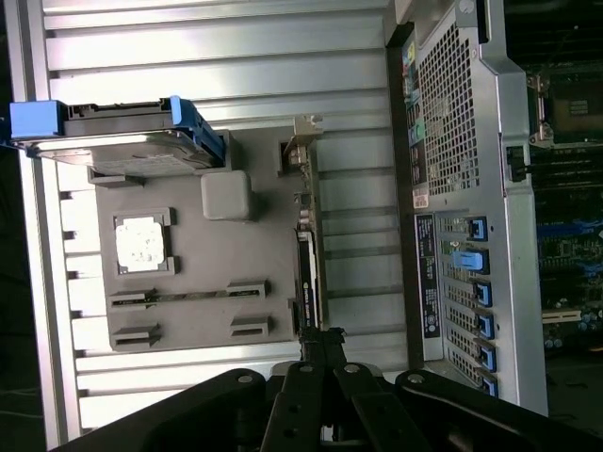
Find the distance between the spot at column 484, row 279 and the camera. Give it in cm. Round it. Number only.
23
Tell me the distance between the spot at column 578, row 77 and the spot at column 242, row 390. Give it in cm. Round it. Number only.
42
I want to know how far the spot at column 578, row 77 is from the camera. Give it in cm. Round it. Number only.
35
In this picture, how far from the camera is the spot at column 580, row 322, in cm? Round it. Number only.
35
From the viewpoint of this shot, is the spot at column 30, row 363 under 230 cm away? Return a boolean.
true
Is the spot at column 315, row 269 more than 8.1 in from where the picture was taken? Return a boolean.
true
